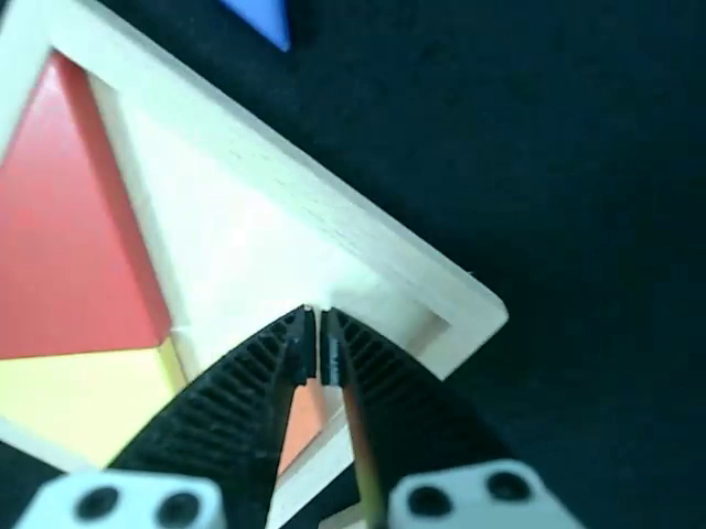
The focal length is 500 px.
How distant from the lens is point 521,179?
0.376 feet

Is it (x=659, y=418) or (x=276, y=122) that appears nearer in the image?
(x=276, y=122)

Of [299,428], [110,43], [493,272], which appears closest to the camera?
[110,43]

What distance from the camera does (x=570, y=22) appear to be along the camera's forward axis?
100mm

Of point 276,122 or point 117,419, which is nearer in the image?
point 276,122

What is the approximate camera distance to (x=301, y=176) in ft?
0.35

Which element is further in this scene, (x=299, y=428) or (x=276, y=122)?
(x=299, y=428)

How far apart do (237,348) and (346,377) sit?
0.03m

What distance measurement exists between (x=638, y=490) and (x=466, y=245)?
108 millimetres

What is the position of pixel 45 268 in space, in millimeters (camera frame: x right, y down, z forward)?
(-71, 3, 119)

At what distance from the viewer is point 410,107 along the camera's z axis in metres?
0.11

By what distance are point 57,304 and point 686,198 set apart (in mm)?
152

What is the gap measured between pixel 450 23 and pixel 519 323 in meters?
0.08

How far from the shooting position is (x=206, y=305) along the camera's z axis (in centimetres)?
13.0

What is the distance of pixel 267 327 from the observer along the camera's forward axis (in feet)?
0.38

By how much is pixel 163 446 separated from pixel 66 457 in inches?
3.41

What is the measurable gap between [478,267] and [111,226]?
87 mm

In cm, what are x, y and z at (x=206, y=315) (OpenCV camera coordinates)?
(-3.6, 1.5, 13.1)

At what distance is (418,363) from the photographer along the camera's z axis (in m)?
0.11

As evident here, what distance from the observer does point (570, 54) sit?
103 mm

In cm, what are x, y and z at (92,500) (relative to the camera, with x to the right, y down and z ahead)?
(-3.7, 3.5, 7.3)

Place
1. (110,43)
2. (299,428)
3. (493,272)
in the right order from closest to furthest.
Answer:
(110,43), (493,272), (299,428)

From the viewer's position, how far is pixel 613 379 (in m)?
0.14
